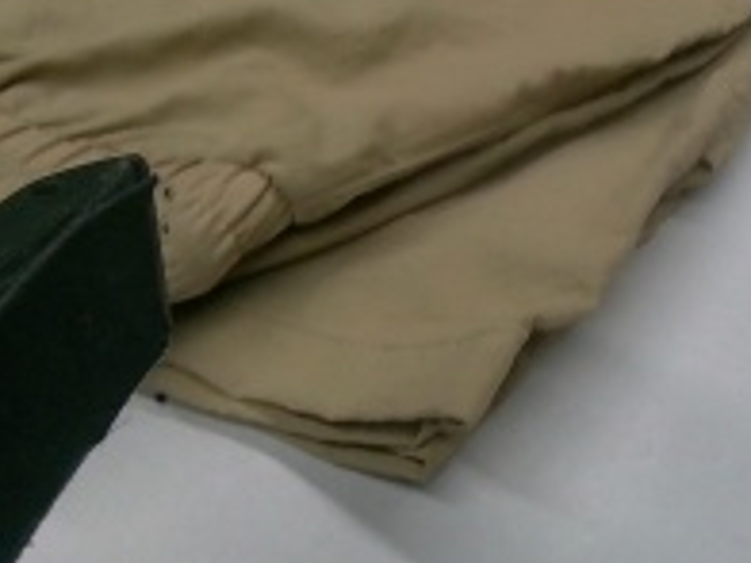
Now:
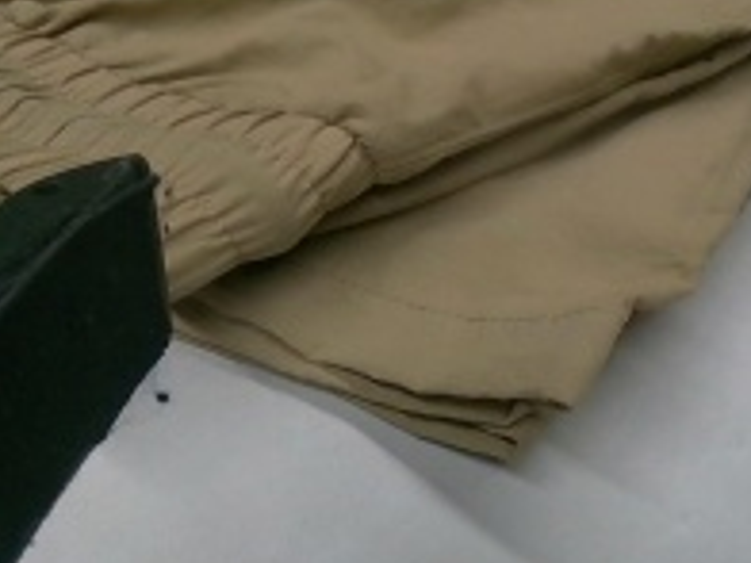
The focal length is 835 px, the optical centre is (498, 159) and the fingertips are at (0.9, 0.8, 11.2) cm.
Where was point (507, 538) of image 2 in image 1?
[418, 556]
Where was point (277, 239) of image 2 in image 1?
[195, 281]
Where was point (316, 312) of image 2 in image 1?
[237, 350]
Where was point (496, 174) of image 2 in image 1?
[416, 209]
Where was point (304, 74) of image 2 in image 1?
[231, 123]
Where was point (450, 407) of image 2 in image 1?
[363, 433]
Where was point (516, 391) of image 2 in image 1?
[417, 411]
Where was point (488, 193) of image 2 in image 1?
[407, 227]
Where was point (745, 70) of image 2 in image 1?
[658, 99]
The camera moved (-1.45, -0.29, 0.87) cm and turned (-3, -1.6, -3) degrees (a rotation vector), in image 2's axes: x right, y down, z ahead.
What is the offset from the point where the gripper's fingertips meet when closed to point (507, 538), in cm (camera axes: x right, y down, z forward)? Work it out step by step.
In image 1: (418, 556)
Lens distortion: small
Without the rotation = (418, 556) rotated by (3, 1.6, 3) degrees = (424, 499)
Parallax in x = 424 − 507 = -83 px
Pixels from centre = 424 − 498 = -74 px
Depth = (focal length × move right − pixels from centre × move ahead) ÷ parallax = (835 × (-1.45) − (-74) × 0.87) ÷ (-83) = (-1210.75 − (-64.38)) ÷ (-83) = -1146.37 ÷ (-83) = 13.8 cm
Right of the camera = (x − centre x) × depth ÷ focal length = (507 − 498) × 13.8 ÷ 835 = 0.1 cm
Down from the camera = (y − centre y) × depth ÷ focal length = (538 − 159) × 13.8 ÷ 835 = 6.3 cm
From the fingertips = (right, down, depth) − fingertips = (0.1, 6.3, 13.8) − (0.9, 0.8, 11.2) = (-0.8, 5.5, 2.6) cm
Between the fingers? no
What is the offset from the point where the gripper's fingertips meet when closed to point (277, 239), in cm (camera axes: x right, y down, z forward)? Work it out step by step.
In image 1: (195, 281)
Lens distortion: small
Without the rotation = (195, 281) rotated by (3, 1.6, 3) degrees = (218, 221)
Parallax in x = 218 − 277 = -59 px
Pixels from centre = 218 − 498 = -280 px
Depth = (focal length × move right − pixels from centre × move ahead) ÷ parallax = (835 × (-1.45) − (-280) × 0.87) ÷ (-59) = (-1210.75 − (-243.6)) ÷ (-59) = -967.15 ÷ (-59) = 16.4 cm
Right of the camera = (x − centre x) × depth ÷ focal length = (277 − 498) × 16.4 ÷ 835 = -4.3 cm
Down from the camera = (y − centre y) × depth ÷ focal length = (239 − 159) × 16.4 ÷ 835 = 1.6 cm
From the fingertips = (right, down, depth) − fingertips = (-4.3, 1.6, 16.4) − (0.9, 0.8, 11.2) = (-5.2, 0.8, 5.2) cm
Between the fingers? no
